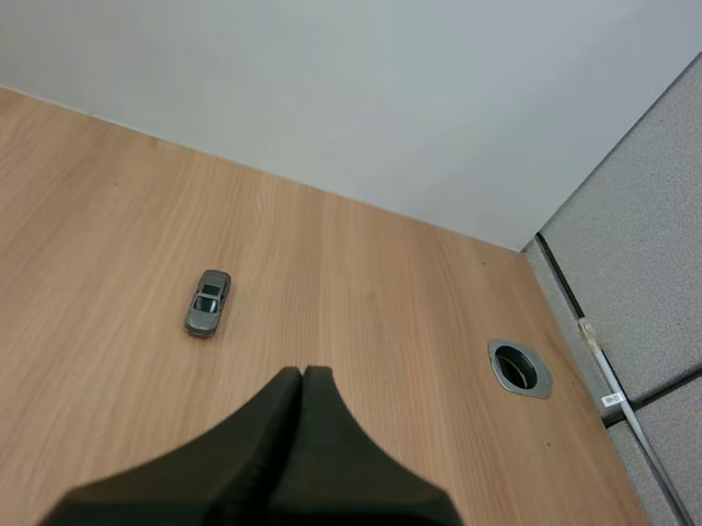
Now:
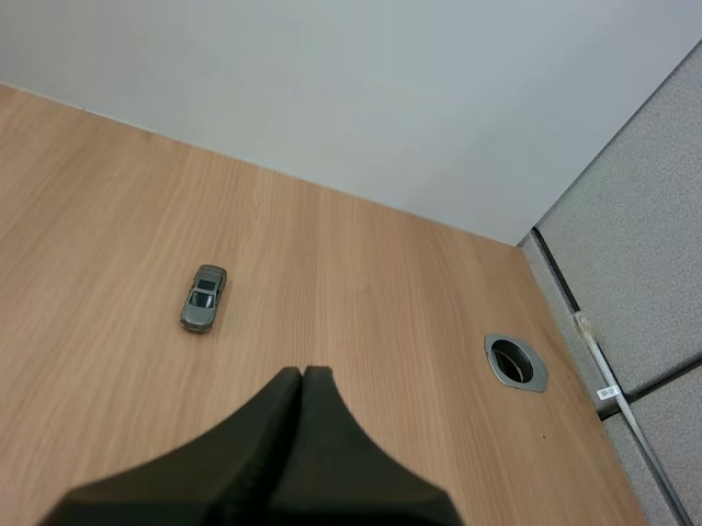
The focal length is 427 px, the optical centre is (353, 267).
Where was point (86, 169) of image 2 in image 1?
[92, 174]
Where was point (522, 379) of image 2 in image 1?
[526, 385]
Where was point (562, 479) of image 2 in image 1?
[566, 487]
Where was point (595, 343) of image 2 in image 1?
[599, 350]
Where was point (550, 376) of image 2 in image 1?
[554, 382]
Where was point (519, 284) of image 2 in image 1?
[523, 290]
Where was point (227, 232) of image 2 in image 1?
[231, 237]
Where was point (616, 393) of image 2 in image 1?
[621, 400]
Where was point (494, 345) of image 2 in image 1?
[497, 351]
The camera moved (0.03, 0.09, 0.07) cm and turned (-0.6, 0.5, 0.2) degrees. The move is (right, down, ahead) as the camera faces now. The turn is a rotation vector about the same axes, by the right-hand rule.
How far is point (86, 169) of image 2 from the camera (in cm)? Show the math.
In image 1: (92, 174)
Lens distortion: small
Without the rotation = (92, 174) rotated by (0.6, -0.5, -0.2) degrees = (86, 170)
Shift in y = 170 - 169 = 1 px, too small to triangulate
Depth by eye ≈ 42.7 cm
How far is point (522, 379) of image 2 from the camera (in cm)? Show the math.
In image 1: (526, 385)
Lens distortion: small
Without the rotation = (526, 385) rotated by (0.6, -0.5, -0.2) degrees = (522, 379)
Shift in x = 522 - 522 = 0 px, too small to triangulate
Depth by eye ≈ 48.0 cm
